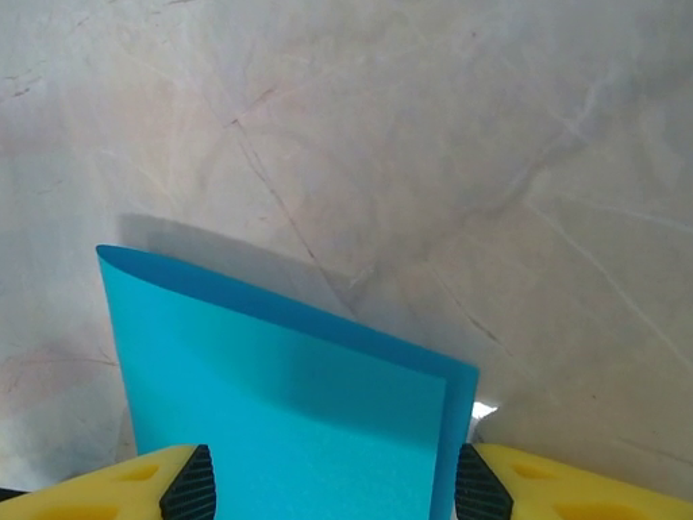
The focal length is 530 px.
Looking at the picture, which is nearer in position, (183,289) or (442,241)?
(442,241)

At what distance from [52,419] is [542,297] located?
188 mm

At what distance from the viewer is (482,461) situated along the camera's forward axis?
80 mm

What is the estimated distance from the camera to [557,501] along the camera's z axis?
0.227 ft

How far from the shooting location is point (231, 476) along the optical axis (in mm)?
129

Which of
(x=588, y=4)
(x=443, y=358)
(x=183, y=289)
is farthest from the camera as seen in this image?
(x=183, y=289)

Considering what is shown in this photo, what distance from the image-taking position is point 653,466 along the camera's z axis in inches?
3.02

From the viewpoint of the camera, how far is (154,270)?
0.122 m

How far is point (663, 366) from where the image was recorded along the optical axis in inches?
2.86

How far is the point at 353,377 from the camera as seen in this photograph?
98 mm

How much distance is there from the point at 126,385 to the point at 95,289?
0.096ft

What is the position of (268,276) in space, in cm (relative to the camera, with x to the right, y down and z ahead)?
(-1.6, 0.3, 10.9)

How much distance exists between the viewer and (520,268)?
0.080 meters

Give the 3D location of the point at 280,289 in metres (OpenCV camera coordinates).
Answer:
(-0.014, 0.006, 0.108)

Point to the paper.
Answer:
(292,407)

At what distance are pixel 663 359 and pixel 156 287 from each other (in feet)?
0.323

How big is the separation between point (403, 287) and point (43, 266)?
127 millimetres

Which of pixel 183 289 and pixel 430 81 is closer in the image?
pixel 430 81
